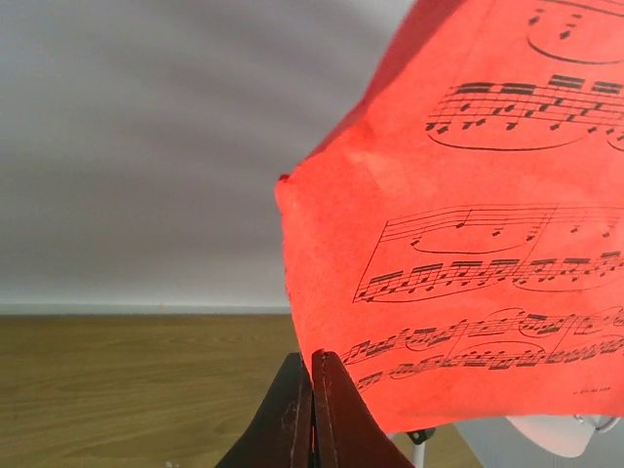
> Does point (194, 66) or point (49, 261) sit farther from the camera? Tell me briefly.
My answer is point (49, 261).
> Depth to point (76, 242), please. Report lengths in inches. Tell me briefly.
Close to 21.7 in.
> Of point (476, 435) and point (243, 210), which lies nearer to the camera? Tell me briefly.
That would be point (243, 210).
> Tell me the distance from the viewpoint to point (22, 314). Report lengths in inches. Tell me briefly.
Close to 22.1 in.
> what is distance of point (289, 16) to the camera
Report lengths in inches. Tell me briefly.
About 19.2 in from the camera.
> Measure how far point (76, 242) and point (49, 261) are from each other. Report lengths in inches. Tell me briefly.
Somewhere around 1.9 in.
